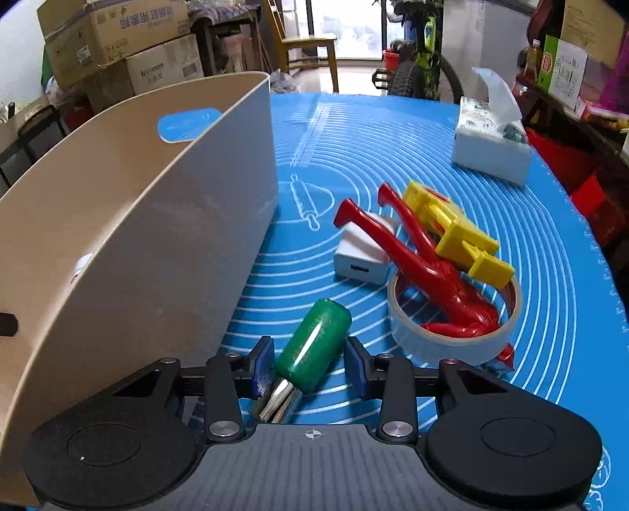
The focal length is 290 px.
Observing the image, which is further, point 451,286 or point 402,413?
point 451,286

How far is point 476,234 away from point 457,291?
0.038 m

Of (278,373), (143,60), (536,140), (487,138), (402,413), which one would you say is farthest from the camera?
(536,140)

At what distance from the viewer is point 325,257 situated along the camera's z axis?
0.219 metres

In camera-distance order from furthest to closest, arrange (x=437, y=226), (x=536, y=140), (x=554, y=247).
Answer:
(x=536, y=140), (x=554, y=247), (x=437, y=226)

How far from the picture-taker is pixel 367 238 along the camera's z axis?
19.3 centimetres

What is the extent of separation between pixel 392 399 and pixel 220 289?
11.5 cm

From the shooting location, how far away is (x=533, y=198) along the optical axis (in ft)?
0.829

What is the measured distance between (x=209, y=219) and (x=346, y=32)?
3183 millimetres

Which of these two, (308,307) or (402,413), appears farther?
(308,307)

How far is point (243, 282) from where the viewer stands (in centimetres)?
19.0

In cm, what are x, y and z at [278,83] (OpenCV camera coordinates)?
(-21.6, -116.1, 148.4)

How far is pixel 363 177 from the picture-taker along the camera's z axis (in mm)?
284

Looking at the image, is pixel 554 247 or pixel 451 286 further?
pixel 554 247

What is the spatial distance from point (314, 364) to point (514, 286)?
0.125 meters

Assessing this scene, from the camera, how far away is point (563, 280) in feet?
0.608

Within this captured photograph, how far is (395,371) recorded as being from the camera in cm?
8.5

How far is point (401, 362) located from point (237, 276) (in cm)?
11.9

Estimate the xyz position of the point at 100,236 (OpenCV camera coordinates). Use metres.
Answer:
(-0.224, -0.043, 0.247)

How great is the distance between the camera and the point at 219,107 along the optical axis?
21.4 centimetres

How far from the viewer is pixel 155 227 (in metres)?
0.092

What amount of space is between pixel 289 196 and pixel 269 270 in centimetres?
9.0

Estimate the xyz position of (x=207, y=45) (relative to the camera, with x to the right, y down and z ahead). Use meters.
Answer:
(-0.436, -0.943, 0.867)
